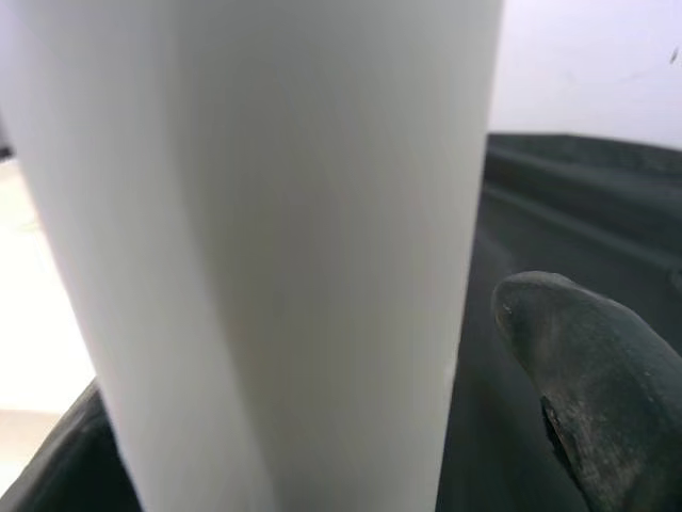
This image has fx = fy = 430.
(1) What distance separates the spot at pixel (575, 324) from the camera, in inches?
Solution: The camera is separated from the spot at pixel (575, 324) by 2.8 in.
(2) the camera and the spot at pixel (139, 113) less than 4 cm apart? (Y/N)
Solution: N
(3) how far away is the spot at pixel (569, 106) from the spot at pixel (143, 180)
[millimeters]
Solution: A string stretched from the spot at pixel (143, 180) to the spot at pixel (569, 106) would measure 541 mm.
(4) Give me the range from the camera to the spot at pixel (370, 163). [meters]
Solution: From the lens, the spot at pixel (370, 163) is about 0.077 m away.
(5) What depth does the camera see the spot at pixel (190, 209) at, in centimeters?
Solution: In this image, the depth of the spot at pixel (190, 209) is roughly 6.5 cm.
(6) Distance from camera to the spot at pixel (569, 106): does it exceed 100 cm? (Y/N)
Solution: N
